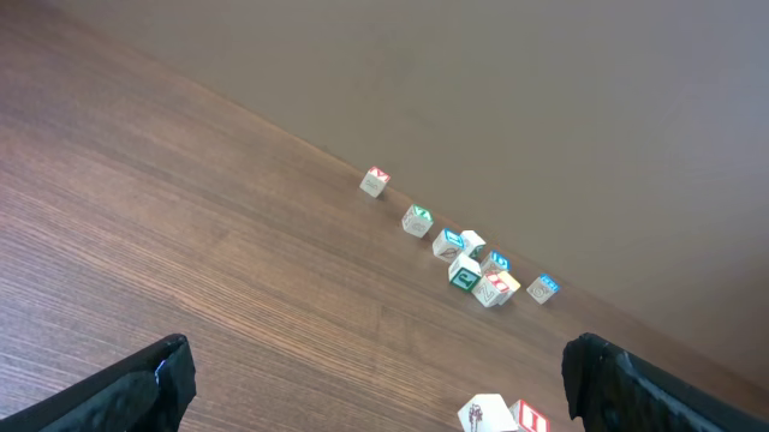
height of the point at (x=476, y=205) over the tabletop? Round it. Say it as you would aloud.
Four centimetres.

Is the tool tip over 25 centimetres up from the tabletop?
No.

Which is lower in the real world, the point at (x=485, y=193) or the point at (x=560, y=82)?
The point at (x=485, y=193).

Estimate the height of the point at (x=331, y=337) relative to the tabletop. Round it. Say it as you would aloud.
Zero centimetres.

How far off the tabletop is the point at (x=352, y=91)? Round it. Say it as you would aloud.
Ten centimetres.

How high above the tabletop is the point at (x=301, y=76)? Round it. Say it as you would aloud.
Eight centimetres.

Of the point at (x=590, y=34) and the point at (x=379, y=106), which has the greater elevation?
The point at (x=590, y=34).

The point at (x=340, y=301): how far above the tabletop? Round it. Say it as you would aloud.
Zero centimetres.

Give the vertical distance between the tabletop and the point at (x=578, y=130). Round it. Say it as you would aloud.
Twenty-two centimetres.

